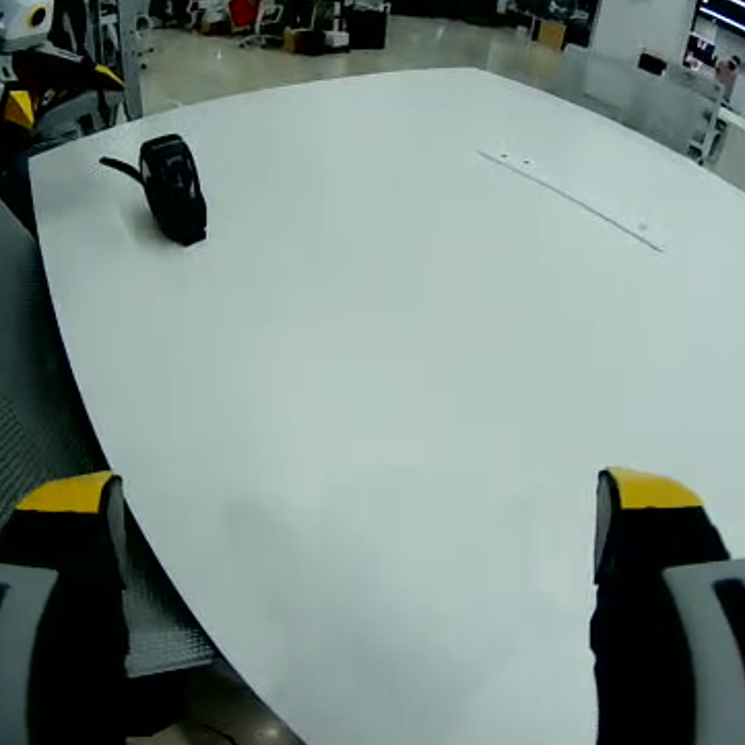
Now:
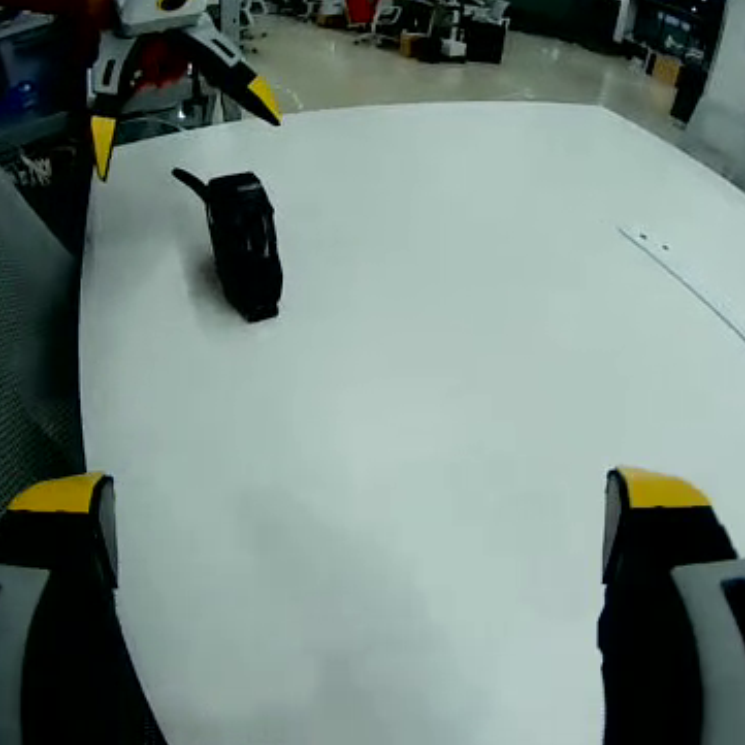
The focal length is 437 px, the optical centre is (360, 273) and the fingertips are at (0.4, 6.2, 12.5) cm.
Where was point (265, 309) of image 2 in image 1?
[196, 233]
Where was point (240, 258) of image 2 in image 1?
[170, 196]
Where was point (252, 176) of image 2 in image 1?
[175, 135]
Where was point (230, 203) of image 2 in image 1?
[159, 156]
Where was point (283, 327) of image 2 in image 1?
[215, 262]
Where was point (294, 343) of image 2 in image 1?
[227, 279]
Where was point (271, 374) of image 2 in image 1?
[211, 301]
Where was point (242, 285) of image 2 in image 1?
[174, 217]
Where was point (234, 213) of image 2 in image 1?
[163, 162]
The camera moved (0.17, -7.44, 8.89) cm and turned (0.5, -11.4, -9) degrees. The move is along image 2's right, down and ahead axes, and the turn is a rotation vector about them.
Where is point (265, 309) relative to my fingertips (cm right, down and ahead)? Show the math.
Same point in image 1: (196, 233)
Lens distortion: small
With the camera's turn undone = (196, 233) rotated by (-0.5, 11.4, 9) degrees = (297, 221)
Parallax in y = 221 - 309 = -88 px
Pixels from centre = 221 - 273 = -52 px
Depth = (focal length × move down - pixels from centre × move ahead) / parallax = (437 × (-7.44) - (-52) × 8.89) / (-88) = (-3251.28 - (-462.28)) / (-88) = -2789 / (-88) = 31.7 cm
Right of the camera = (x - centre x) × depth / focal length = (265 - 360) × 31.7 / 437 = -6.9 cm
Down from the camera = (y - centre y) × depth / focal length = (309 - 273) × 31.7 / 437 = 2.6 cm
From the fingertips = (right, down, depth) - fingertips = (-6.9, 2.6, 31.7) - (0.4, 6.2, 12.5) = (-7.3, -3.6, 19.2) cm
Between the fingers? no
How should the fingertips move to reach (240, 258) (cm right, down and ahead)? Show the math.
Same point in image 1: (170, 196)
Lens distortion: too large to triangulate
Depth ≈ 28.8 cm
Right of the camera ≈ -8.1 cm
Down from the camera ≈ -1.0 cm
From the fingertips = (right, down, depth) - fingertips = (-8.1, -1.0, 28.8) - (0.4, 6.2, 12.5) = (-8.5, -7.2, 16.3) cm
Between the fingers? no
